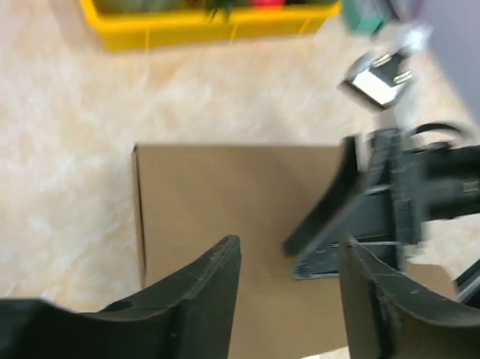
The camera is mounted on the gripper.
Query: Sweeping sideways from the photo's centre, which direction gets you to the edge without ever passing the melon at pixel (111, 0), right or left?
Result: Right
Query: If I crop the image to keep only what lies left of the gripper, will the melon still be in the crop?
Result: Yes
